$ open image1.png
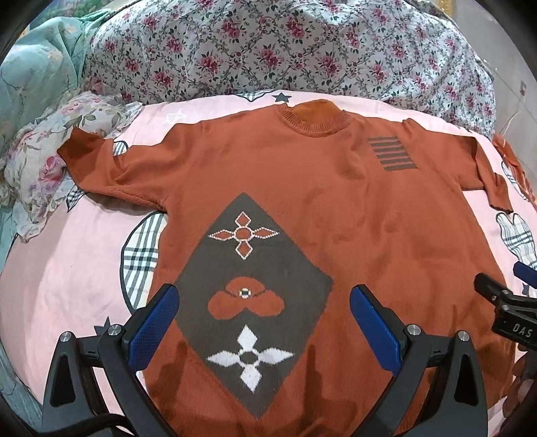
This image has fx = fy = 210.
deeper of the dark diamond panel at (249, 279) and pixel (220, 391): The dark diamond panel at (249, 279)
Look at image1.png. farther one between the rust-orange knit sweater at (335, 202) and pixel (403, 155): Pixel (403, 155)
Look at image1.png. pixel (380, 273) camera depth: 190 millimeters
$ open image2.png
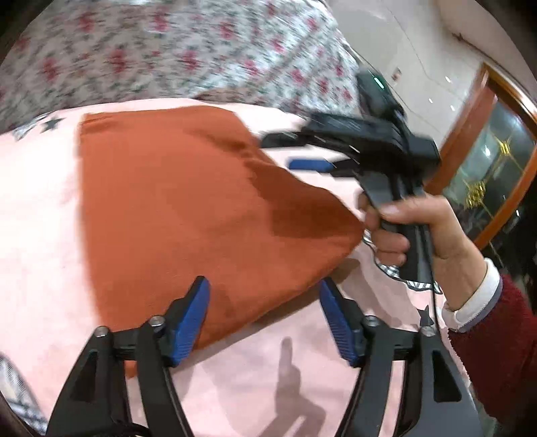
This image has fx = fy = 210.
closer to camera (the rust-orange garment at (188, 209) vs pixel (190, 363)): Pixel (190, 363)
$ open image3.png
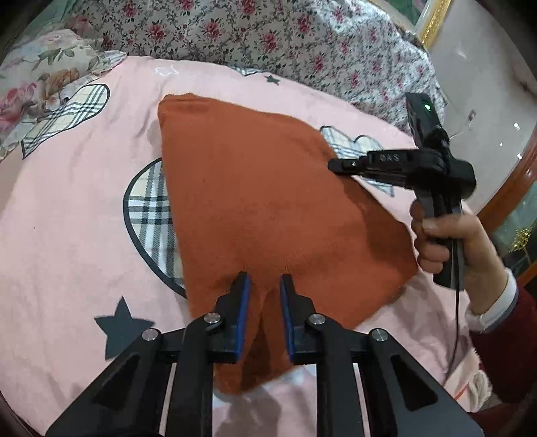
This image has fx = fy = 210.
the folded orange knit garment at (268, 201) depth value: 152 millimeters
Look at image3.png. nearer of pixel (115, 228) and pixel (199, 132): Pixel (115, 228)
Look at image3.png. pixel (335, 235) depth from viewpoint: 162 millimeters
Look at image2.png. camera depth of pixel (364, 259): 237 millimeters
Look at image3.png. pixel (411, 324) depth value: 181 millimeters
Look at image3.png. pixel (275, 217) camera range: 146 millimeters
